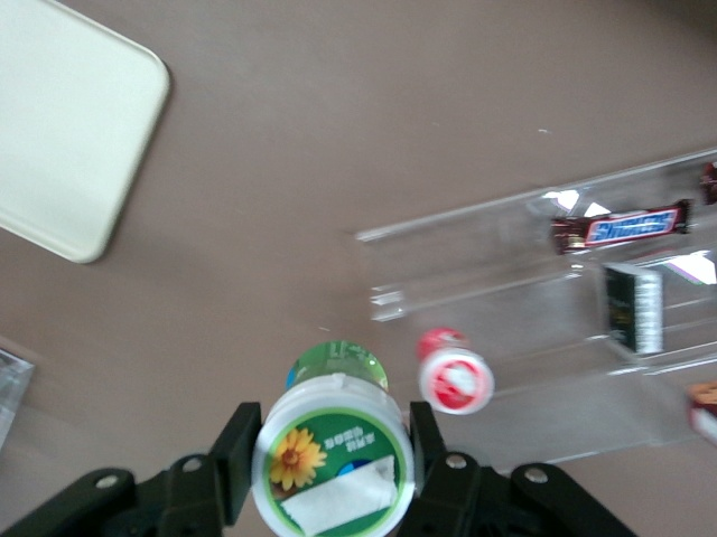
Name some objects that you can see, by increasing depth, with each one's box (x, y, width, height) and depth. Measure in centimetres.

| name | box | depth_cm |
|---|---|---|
| red white bottle | [417, 327, 77, 88] | 36.2 |
| black white small box | [604, 263, 59, 92] | 37.8 |
| brown red snack package | [551, 199, 141, 55] | 47.1 |
| white rectangular tray | [0, 0, 169, 263] | 50.1 |
| clear plastic tray | [356, 150, 361, 320] | 52.1 |
| clear plastic tray | [0, 349, 34, 98] | 55.5 |

